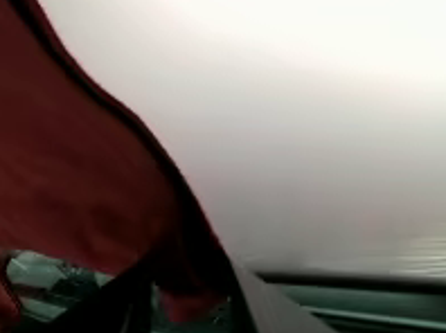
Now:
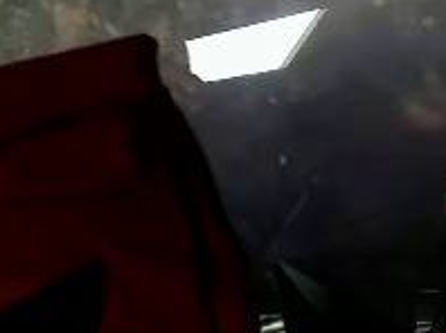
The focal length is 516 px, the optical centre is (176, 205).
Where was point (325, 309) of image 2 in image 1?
on the gripper
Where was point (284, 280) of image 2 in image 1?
on the gripper
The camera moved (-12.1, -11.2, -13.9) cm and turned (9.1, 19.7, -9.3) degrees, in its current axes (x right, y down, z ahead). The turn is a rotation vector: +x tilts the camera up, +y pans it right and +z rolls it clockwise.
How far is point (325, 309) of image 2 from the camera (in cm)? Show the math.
Match in image 1: it moves with the camera, so can't triangulate
Depth ≈ 15.2 cm
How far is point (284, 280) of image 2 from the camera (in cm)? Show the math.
Match in image 1: it moves with the camera, so can't triangulate
Depth ≈ 18.3 cm
